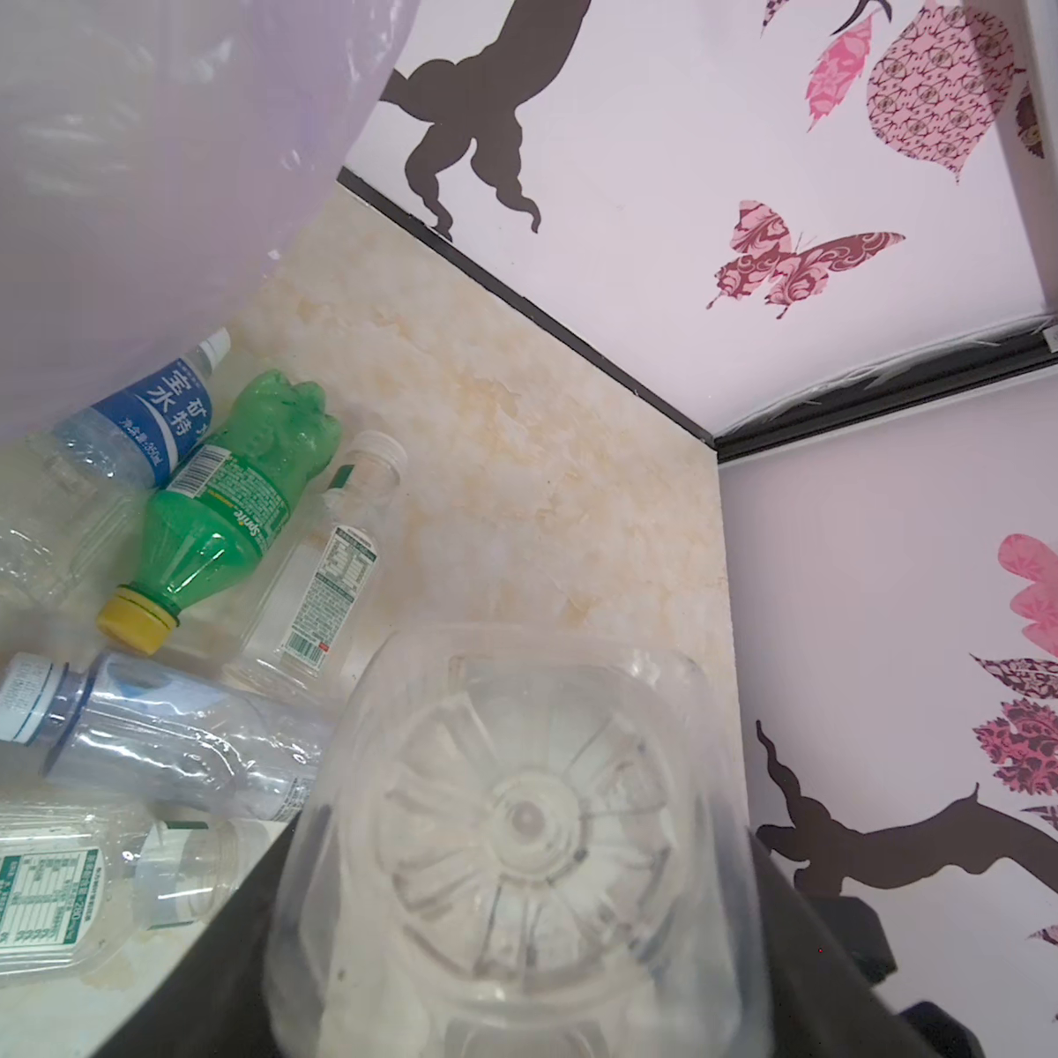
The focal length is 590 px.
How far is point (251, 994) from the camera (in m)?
0.063
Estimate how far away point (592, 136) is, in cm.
49.6
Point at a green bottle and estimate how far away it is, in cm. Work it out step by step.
Location: (219, 512)
Edges: (114, 638), (323, 392)
Span in pixels = sqrt((323 - 114)^2 + (638 - 392)^2) = 323 px
Actual span ≈ 16.1 cm
Distance from the camera = focal length * actual span / span in pixels = 590 * 16.1 / 323 = 29.4 cm
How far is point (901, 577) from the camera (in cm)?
71.8
